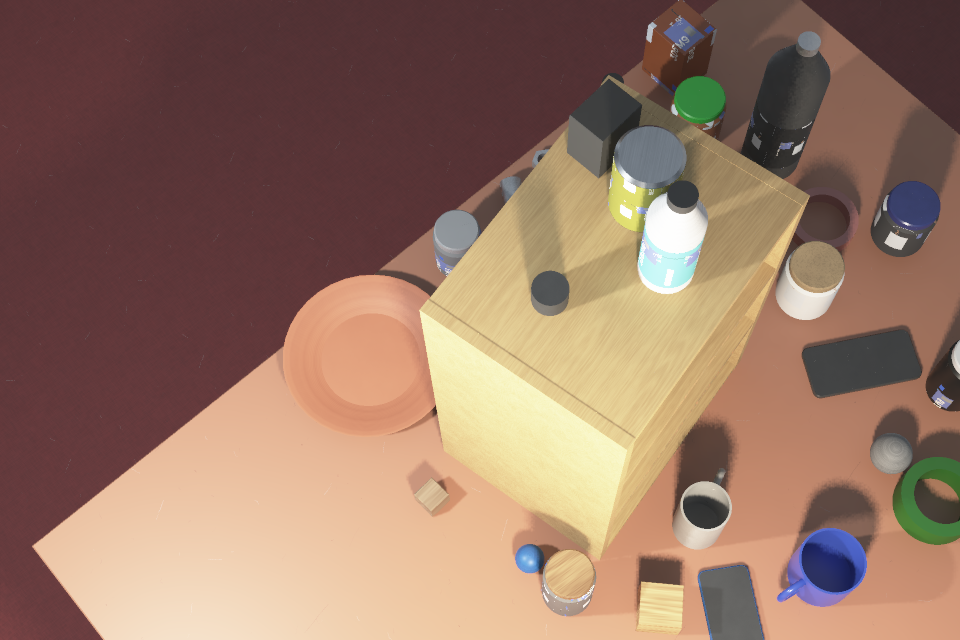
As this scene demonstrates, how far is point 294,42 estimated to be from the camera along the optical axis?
9.801 feet

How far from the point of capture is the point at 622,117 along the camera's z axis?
145.8cm

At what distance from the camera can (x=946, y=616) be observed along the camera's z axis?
1.84 m

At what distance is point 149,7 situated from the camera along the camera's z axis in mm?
3032

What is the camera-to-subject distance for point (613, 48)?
116.55 inches

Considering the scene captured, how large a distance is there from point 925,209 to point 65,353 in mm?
1657

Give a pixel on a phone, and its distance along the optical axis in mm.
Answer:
(861, 363), 1972 mm

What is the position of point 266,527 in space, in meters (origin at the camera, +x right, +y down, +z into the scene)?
(-0.296, 0.288, 1.913)

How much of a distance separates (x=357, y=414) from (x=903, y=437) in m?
0.76

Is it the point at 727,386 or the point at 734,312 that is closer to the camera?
the point at 734,312

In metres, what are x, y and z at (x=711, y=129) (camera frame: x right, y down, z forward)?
(0.344, -0.283, 2.050)

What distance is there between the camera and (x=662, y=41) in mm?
2063

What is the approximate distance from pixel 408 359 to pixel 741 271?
0.66 metres

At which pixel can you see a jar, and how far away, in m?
(568,582), 1.751 m

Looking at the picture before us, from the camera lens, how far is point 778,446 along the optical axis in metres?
1.94

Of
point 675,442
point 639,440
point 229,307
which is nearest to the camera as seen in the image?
point 639,440

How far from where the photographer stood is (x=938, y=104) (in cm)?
288.8

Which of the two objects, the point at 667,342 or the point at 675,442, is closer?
the point at 667,342

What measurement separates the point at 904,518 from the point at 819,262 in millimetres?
367
